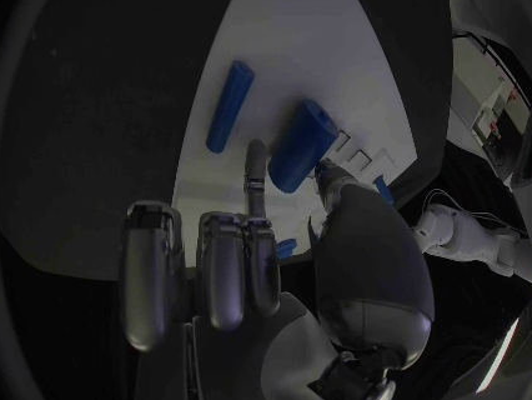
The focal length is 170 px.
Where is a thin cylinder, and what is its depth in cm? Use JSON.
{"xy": [231, 105], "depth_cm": 9.1}
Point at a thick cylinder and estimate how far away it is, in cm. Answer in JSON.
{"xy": [301, 145], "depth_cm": 11.7}
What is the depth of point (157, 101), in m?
0.087
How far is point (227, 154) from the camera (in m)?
0.135
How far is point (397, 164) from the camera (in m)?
0.253
